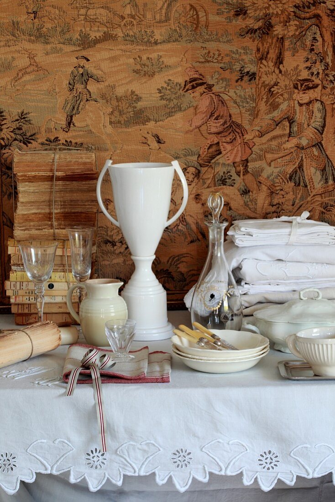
[request] Please, the length of the glass decanter? Tell me briefly.
[reply] Maybe 31 cm.
[request] I'm about to grab the red and white striped ribbon bow. How wide is it? Tell me briefly.
[reply] It measures about 10 cm.
[request] What's the real length of the shallow white bowl at 231,337, longest dimension? Tell me briefly.
[reply] It's 19 cm long.
[request] Along whichever side is longest, how long is the red and white striped ribbon bow? Tell me briefly.
[reply] close to 21 cm
[request] Which has the bigger maximum extent, the striped tea towel or the white ceramic trophy vase? Tell me briefly.
[reply] The white ceramic trophy vase is the larger one.
